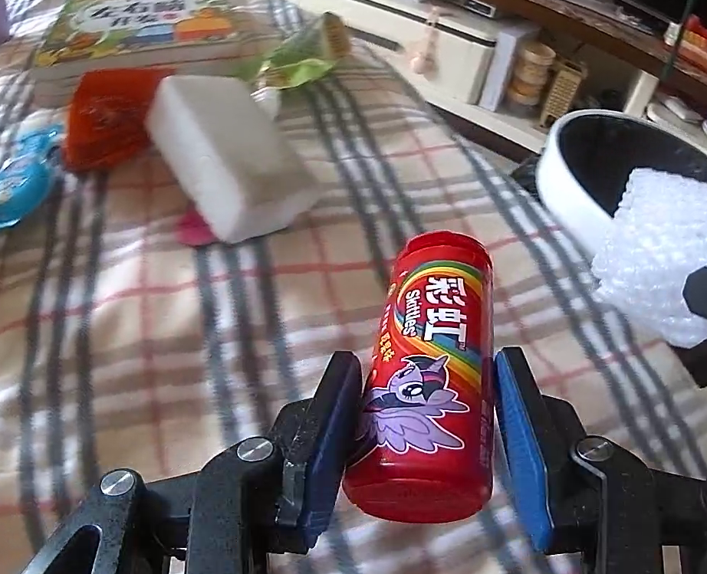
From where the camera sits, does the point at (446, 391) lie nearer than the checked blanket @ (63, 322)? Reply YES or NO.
YES
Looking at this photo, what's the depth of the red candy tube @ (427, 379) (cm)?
About 10.7 centimetres
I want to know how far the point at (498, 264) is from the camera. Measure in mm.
About 222 millimetres
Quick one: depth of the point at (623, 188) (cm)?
About 35.4 centimetres
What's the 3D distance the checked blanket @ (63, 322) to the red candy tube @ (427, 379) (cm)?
About 14.7 centimetres
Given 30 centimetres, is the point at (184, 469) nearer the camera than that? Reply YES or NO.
YES
